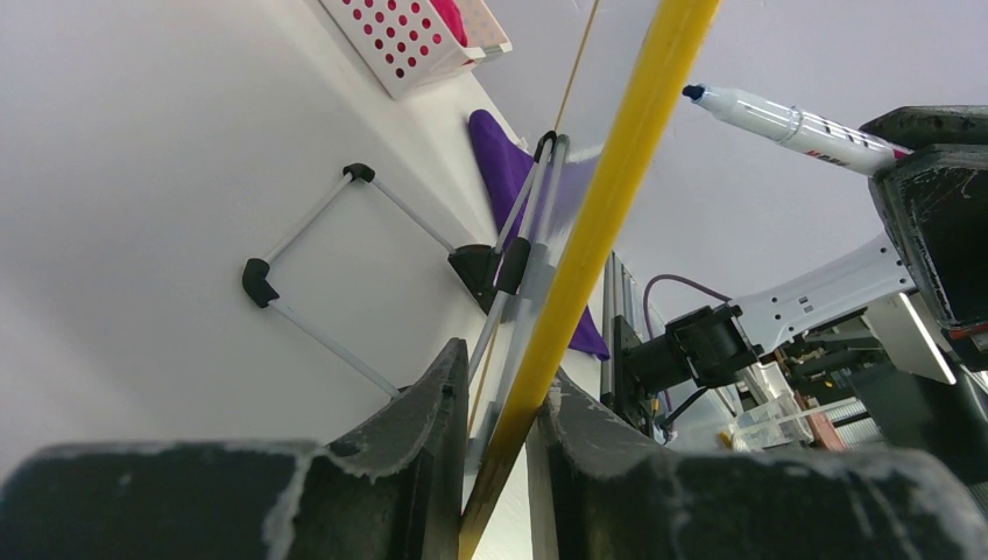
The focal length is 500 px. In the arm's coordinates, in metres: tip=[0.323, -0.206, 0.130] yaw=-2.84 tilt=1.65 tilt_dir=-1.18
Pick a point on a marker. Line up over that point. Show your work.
Marker: at (797, 128)
Going straight down, the gripper lands at: (267, 475)
Error right in the picture ≈ 0.007 m
Error up in the picture ≈ 0.021 m
Picture right, in the arm's axes = (cos(yaw), sin(yaw)) = (cos(-2.84), sin(-2.84)) = (-0.955, -0.297)
Picture up, in the arm's axes = (-sin(yaw), cos(yaw)) = (0.297, -0.955)
Move = error right · picture right + error up · picture up = 0.007 · (-0.955, -0.297) + 0.021 · (0.297, -0.955) = (0.000, -0.022) m
Target = tip + move = (0.323, -0.206) + (0.000, -0.022) = (0.323, -0.228) m
Distance to move = √(0.000² + (-0.022)²) = 0.022 m
Lined up to begin with (within 0.02 m)? 0.022 ≥ 0.02, so no
